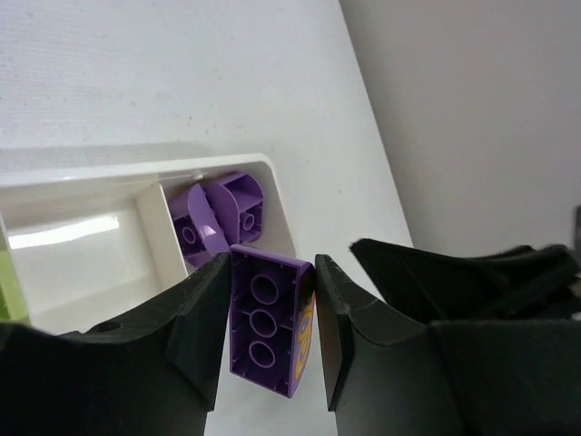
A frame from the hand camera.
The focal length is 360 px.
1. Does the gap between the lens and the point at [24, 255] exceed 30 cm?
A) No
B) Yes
A
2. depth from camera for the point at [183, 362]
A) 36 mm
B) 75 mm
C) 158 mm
B
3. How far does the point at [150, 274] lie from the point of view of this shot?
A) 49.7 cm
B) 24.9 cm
B
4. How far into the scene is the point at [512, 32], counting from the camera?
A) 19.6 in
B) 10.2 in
A
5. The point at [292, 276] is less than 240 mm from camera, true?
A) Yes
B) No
A
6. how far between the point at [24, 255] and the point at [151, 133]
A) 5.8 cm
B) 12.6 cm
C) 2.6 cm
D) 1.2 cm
B
